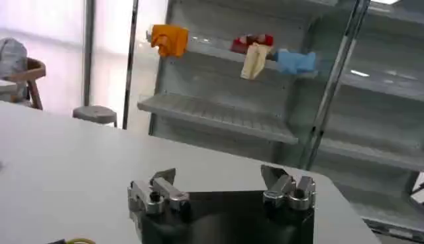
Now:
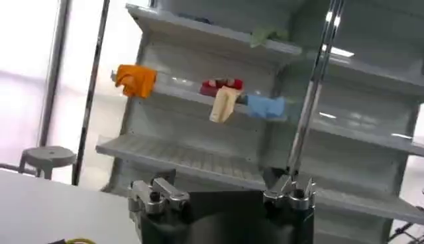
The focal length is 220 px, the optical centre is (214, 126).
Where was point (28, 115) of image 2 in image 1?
[71, 77]
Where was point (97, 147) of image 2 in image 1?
[138, 104]
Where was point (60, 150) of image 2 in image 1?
[102, 109]
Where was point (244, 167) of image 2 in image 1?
[272, 122]
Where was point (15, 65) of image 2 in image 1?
[55, 30]
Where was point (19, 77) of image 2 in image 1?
[59, 41]
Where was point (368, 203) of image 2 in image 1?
[394, 157]
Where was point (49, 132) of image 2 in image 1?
[90, 93]
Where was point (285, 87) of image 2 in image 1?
[316, 41]
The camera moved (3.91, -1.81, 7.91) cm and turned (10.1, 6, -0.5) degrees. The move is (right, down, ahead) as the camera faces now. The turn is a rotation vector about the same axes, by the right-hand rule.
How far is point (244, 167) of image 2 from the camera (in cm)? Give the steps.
Same point in image 1: (272, 122)
Lens distortion: small
With the camera's turn undone = (272, 122) rotated by (-10.1, -6, 0.5) degrees = (248, 161)
Parallax in y = 161 − 167 = -6 px, too small to triangulate
Depth ≈ 130.8 cm
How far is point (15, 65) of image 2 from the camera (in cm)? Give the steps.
Same point in image 1: (55, 30)
Lens distortion: small
With the camera's turn undone = (55, 30) rotated by (-10.1, -6, 0.5) degrees = (29, 66)
Parallax in x = 29 − 15 = 14 px
Pixels from centre = 29 − 214 = -185 px
Depth = (focal length × move right − pixels from centre × move ahead) / parallax = (220 × 3.91 − (-185) × 7.91) / 14 = (860.2 − (-1463.35)) / 14 = 2323.55 / 14 = 166.0 cm
